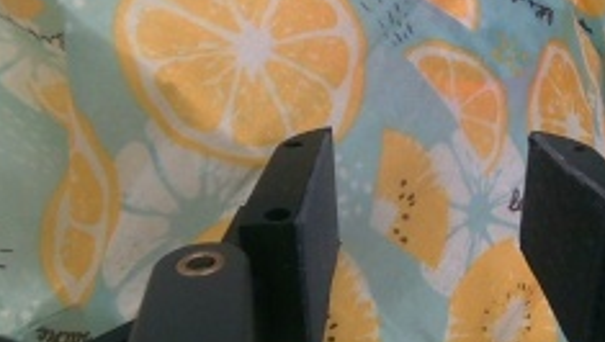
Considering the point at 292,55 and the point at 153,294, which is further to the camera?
the point at 292,55

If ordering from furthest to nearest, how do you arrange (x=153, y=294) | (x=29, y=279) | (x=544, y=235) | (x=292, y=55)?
(x=29, y=279) → (x=292, y=55) → (x=544, y=235) → (x=153, y=294)

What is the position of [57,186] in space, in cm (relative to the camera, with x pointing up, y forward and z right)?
(-0.4, 14.6, -5.8)

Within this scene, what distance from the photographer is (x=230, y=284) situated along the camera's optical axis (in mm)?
70

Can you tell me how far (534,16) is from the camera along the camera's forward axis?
15.1 centimetres

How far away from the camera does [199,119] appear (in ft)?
0.35

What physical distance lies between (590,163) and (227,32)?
0.07m

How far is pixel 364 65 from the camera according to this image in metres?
0.12

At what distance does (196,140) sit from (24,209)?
59 mm

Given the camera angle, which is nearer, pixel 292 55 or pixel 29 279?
pixel 292 55

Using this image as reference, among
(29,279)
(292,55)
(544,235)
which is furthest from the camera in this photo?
(29,279)

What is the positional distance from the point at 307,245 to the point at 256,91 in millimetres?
41

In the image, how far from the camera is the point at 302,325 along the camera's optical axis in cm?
8.0

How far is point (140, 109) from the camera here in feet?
0.35

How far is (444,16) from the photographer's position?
135mm

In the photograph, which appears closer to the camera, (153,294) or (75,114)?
(153,294)

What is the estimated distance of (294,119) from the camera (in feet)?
0.35

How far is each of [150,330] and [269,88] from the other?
5.8 cm

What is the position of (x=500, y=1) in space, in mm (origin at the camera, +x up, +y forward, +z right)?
(46, 146, 54)

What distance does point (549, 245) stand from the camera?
92mm

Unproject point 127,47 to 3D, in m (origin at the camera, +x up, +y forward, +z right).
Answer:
(0.022, 0.105, -0.030)

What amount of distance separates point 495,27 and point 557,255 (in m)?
0.08
